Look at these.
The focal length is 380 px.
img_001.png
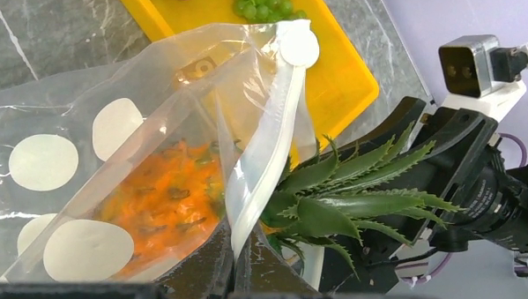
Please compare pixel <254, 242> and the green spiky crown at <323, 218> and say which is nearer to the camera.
pixel <254, 242>
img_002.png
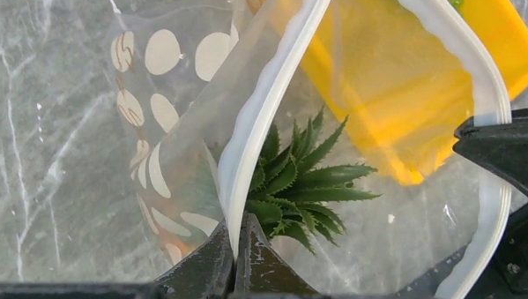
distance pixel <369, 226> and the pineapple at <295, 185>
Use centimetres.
24.2 centimeters
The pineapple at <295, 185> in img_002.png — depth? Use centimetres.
19.8 centimeters
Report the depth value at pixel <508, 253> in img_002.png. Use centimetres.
44.4 centimeters
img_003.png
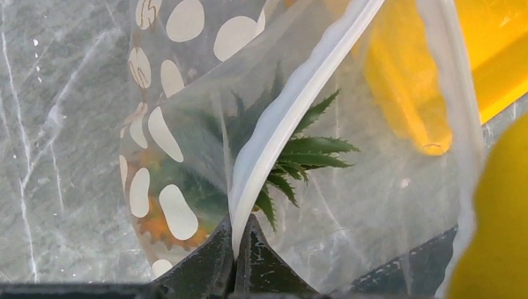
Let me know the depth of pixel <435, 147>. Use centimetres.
34.0 centimeters
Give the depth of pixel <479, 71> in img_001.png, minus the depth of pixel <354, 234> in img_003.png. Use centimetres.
-11.0 centimeters
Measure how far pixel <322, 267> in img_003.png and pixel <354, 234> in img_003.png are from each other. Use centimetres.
4.7 centimeters
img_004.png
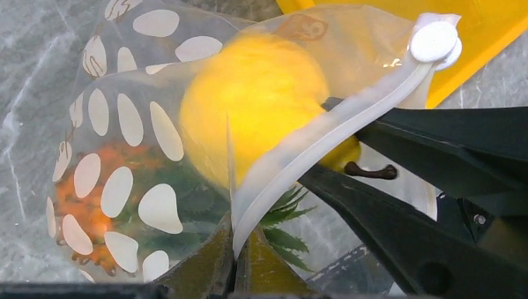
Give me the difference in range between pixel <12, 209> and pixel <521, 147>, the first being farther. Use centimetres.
21.9 centimeters
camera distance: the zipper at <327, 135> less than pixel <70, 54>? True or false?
true
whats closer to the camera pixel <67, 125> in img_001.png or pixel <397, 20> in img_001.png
pixel <67, 125> in img_001.png
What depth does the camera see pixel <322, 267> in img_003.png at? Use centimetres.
38.5 centimeters
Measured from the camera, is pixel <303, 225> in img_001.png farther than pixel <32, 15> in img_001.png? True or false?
false
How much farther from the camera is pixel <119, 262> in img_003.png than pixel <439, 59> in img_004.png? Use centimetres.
20.0 centimeters
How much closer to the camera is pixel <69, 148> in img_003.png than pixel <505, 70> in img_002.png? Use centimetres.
13.9 centimeters
